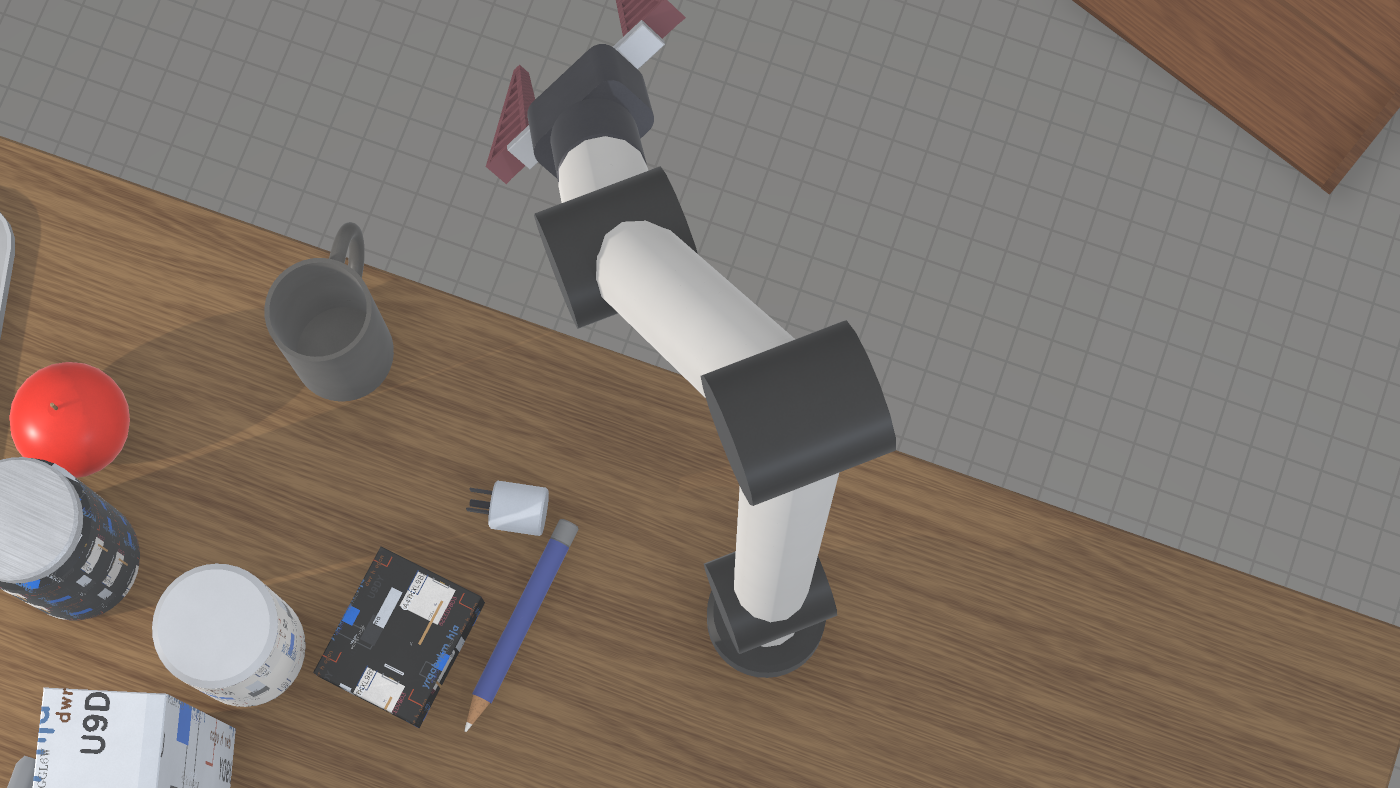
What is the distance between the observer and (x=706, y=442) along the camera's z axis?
62.20 inches

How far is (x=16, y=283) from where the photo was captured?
160.6 cm

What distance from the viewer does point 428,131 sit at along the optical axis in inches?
97.70

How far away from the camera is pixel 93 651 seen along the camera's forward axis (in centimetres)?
155.1

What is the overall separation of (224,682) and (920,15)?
1.306 metres

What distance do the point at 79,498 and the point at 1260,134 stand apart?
1423 millimetres

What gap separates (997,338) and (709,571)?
3.508ft

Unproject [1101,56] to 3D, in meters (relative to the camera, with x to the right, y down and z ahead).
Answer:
(0.408, -0.343, 2.497)

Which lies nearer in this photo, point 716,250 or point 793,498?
point 793,498

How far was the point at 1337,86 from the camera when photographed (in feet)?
8.127

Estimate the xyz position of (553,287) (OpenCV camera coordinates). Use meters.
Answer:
(-0.146, -0.106, 2.444)

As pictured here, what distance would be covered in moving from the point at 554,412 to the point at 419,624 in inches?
6.49

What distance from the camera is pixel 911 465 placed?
5.171ft

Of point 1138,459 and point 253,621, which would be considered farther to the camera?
point 1138,459

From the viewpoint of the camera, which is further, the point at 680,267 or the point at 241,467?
the point at 241,467

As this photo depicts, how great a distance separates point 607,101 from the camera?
1.198m

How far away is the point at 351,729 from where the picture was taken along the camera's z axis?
5.049 ft
